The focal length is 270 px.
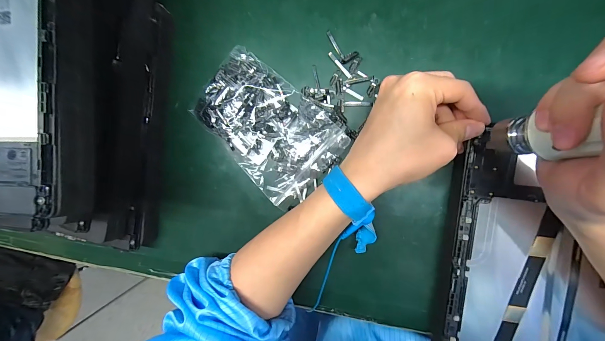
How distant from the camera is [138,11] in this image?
244mm

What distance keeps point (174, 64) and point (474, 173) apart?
0.307m

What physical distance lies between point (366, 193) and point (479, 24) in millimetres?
195

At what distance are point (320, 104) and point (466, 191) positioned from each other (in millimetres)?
154

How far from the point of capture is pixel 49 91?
158 mm

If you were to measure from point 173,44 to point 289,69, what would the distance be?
123 millimetres

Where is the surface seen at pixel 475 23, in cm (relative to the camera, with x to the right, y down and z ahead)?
(15.9, -13.6, 24.7)

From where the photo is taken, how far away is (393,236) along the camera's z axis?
0.271 metres

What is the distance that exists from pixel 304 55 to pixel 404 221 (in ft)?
0.632

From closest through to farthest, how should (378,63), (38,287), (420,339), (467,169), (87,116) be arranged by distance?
(87,116) < (467,169) < (378,63) < (420,339) < (38,287)

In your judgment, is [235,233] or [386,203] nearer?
[386,203]

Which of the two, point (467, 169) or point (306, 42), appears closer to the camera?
point (467, 169)

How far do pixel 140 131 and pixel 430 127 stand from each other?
26.4cm

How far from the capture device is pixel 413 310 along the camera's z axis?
0.271 metres

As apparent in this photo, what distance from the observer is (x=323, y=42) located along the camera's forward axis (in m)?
0.264

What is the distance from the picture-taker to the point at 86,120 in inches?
6.99

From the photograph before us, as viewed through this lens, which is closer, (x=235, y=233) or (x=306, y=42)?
(x=306, y=42)

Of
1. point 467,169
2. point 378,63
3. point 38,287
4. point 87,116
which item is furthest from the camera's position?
point 38,287

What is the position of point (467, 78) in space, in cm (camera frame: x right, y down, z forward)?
(15.4, -8.6, 25.1)

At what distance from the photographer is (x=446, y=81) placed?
19.5 cm

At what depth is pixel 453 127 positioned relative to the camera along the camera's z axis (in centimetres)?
21.8

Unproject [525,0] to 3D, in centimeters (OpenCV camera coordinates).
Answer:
(20.0, -15.2, 24.1)

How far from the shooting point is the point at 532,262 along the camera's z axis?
0.232 meters
